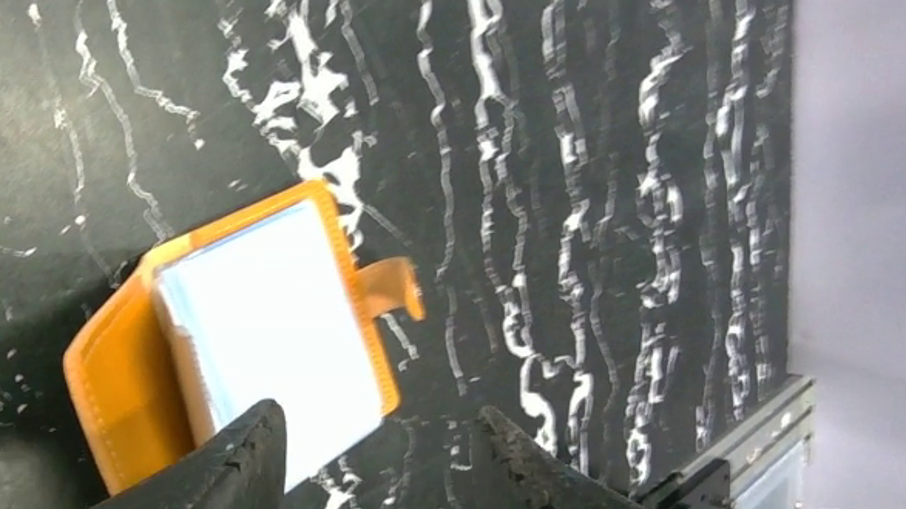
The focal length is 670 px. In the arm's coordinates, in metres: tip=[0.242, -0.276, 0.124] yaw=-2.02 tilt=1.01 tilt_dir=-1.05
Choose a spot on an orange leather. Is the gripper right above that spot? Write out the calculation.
Orange leather: pixel (122, 363)
Where the gripper would land: (186, 367)
Error right in the image ≈ -0.019 m
Error up in the image ≈ 0.003 m
Image right, in the arm's axes = (cos(yaw), sin(yaw)) = (cos(-2.02), sin(-2.02)) = (-0.434, -0.901)
Image up, in the arm's axes = (-sin(yaw), cos(yaw)) = (0.901, -0.434)
Move = error right × image right + error up × image up = -0.019 × (-0.434, -0.901) + 0.003 × (0.901, -0.434) = (0.011, 0.016) m
Target = tip + move = (0.242, -0.276) + (0.011, 0.016) = (0.253, -0.260) m
Distance to move = √(0.011² + 0.016²) = 0.019 m
Lined up (within 0.02 m)? 0.019 < 0.02, so yes
